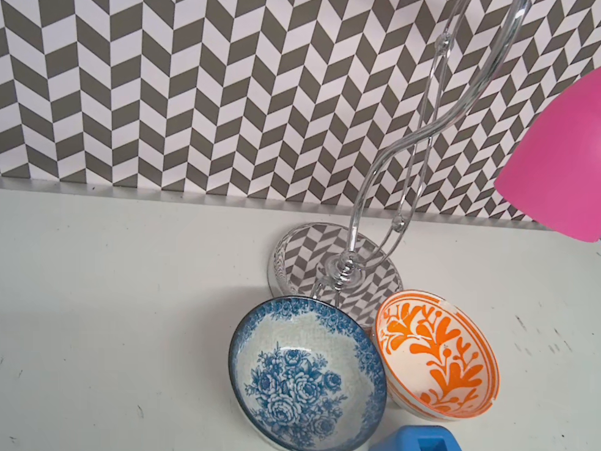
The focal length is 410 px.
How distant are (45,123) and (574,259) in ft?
2.37

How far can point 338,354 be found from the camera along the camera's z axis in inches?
13.30

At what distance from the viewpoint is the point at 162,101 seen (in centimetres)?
40.7

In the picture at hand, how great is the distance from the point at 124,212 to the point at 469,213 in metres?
0.49

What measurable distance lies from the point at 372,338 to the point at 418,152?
0.28 meters

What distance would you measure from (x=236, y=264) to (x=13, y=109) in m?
0.24

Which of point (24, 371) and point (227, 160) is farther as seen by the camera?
point (227, 160)

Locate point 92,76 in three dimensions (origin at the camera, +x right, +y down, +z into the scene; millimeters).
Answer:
(-187, -124, 375)

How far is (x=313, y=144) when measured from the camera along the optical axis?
0.49 metres

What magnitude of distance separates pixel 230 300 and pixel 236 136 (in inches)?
6.79

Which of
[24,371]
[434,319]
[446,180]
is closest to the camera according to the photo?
[24,371]

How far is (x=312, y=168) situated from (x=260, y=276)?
155 mm

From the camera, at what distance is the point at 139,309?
34.6 cm

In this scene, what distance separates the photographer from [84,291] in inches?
13.47

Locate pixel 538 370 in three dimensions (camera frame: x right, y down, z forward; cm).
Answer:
(26.1, 15.0, 45.0)

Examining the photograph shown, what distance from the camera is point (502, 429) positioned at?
1.253ft

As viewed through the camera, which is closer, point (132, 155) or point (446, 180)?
point (132, 155)

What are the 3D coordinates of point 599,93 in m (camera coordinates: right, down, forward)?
(0.184, -0.076, 0.265)

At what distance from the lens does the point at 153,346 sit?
0.33 metres

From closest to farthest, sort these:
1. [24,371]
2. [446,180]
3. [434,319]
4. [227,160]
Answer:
[24,371] → [434,319] → [227,160] → [446,180]

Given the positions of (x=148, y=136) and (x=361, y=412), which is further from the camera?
(x=148, y=136)

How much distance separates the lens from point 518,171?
296 mm

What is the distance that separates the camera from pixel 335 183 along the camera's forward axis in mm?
530
